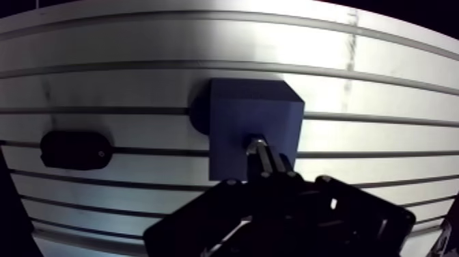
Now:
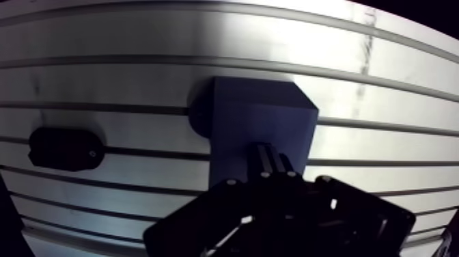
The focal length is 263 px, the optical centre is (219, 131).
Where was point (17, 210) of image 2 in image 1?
[27, 213]
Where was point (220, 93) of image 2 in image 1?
[215, 92]
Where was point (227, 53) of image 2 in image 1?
[220, 57]
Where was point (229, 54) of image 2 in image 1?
[222, 57]
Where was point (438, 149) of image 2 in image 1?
[429, 139]
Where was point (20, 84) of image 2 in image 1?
[31, 91]
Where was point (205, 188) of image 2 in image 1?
[207, 183]
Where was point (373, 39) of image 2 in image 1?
[357, 37]
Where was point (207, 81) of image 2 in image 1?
[205, 83]
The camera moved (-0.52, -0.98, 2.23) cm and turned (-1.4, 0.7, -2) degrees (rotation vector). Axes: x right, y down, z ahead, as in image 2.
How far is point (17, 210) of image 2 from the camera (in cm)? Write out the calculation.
Same point in image 1: (27, 213)
Lens distortion: too large to triangulate
Estimated depth ≈ 32.5 cm
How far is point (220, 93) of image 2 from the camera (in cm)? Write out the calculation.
Same point in image 1: (215, 92)
Lens distortion: small
With the camera's turn undone = (215, 92) rotated by (1.4, -0.7, 2) degrees = (213, 85)
Parallax in y = 85 - 93 = -8 px, too small to triangulate
Estimated depth ≈ 18.8 cm
